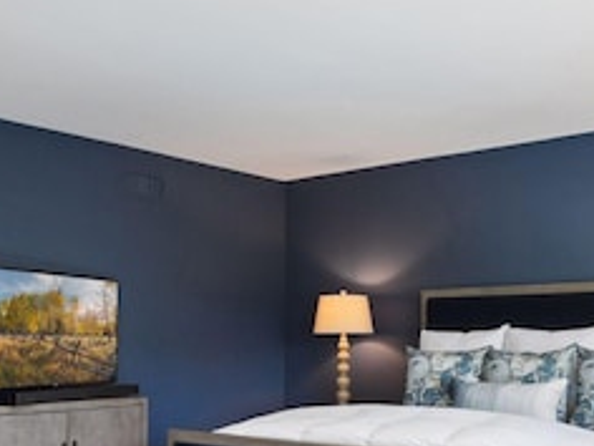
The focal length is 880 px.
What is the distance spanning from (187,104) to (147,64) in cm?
63

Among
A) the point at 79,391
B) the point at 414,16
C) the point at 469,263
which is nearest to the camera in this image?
the point at 414,16

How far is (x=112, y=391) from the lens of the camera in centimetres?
475

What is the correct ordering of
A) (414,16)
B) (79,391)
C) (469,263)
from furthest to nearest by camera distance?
(469,263), (79,391), (414,16)

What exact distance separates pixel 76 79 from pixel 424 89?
5.20ft

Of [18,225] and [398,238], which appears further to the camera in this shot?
[398,238]

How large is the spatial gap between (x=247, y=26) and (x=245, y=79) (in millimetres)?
653

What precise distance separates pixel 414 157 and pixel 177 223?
1.57m

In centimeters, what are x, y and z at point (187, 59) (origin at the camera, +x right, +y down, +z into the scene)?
(-45, -67, 383)

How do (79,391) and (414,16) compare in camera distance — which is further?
(79,391)

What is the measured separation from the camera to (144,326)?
543cm

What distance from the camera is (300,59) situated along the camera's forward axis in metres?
3.81

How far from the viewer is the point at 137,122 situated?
16.1ft

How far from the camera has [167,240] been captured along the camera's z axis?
5652mm

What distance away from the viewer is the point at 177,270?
5681 mm

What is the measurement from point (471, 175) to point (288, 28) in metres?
2.35

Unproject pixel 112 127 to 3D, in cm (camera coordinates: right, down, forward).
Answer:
(-101, -51, 505)

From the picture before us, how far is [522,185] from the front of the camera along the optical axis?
5238 mm

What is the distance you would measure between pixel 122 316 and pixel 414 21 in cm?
277

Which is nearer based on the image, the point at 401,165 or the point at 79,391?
the point at 79,391

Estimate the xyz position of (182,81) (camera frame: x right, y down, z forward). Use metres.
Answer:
(-0.51, -0.62, 4.15)

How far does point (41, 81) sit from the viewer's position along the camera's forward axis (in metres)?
4.21

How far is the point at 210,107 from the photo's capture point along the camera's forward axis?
180 inches
